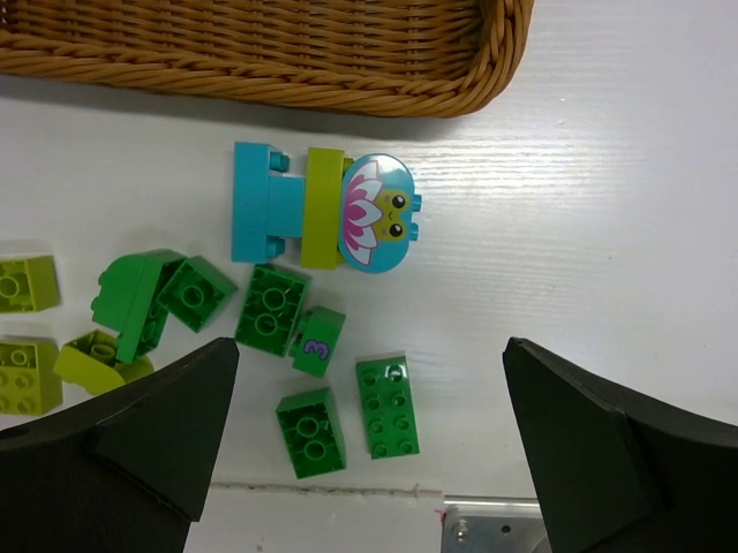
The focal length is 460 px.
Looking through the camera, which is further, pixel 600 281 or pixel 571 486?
pixel 600 281

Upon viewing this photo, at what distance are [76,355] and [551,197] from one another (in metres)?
0.289

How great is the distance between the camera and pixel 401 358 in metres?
0.281

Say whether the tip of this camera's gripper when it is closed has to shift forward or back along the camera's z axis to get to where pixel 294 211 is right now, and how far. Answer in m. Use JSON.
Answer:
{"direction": "forward", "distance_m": 0.091}

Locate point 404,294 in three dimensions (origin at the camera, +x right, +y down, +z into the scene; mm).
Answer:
(16, 8, 278)

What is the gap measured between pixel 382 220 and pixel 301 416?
12.7 centimetres

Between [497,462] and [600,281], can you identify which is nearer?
[600,281]

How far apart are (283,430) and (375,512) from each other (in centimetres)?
8.8

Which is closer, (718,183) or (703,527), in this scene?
(703,527)

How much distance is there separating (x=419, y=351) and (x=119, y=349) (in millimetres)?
175

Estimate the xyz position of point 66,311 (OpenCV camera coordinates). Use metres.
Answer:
(-0.196, 0.019, 0.283)

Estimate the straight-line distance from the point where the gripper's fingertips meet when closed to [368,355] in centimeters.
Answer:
13.8

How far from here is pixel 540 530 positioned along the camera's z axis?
29.3cm

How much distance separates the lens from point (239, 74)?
0.204 m

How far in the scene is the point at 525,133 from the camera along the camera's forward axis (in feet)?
0.853

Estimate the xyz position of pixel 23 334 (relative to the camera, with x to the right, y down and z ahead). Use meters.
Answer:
(-0.226, 0.034, 0.287)

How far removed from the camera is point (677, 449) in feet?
0.212

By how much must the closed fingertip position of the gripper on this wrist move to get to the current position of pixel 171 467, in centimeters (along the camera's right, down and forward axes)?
(-4.4, 2.0, -4.7)

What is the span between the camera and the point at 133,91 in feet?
0.852

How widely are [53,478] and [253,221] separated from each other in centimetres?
18.7

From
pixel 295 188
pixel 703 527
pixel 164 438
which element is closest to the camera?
pixel 703 527

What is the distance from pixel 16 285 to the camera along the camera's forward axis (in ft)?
0.855

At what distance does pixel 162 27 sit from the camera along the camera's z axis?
0.248 meters

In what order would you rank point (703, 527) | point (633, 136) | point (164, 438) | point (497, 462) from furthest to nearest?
point (497, 462) > point (633, 136) > point (164, 438) > point (703, 527)

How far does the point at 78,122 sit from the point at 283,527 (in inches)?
11.15

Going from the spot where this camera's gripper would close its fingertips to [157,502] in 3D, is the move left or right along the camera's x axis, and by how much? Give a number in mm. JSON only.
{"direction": "left", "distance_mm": 44}

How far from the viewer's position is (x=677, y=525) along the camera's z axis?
0.216 feet
